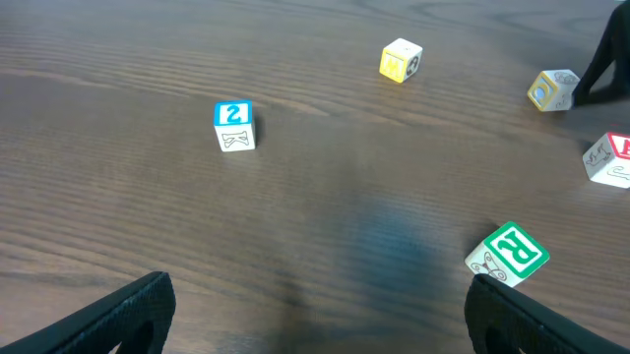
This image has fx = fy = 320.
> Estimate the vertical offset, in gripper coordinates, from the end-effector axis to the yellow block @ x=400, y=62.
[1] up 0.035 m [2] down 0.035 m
1
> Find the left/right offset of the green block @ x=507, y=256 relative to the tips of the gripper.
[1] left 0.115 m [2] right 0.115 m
2
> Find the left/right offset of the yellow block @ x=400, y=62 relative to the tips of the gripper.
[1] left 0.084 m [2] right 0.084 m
2
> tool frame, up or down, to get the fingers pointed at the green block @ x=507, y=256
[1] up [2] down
2
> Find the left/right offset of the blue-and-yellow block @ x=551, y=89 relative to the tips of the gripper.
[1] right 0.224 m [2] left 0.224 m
1
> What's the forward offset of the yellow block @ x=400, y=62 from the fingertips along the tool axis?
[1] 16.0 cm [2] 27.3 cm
2
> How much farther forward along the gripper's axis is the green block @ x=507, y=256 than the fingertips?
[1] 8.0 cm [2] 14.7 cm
1
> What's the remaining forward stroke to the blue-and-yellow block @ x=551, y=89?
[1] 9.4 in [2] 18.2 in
1
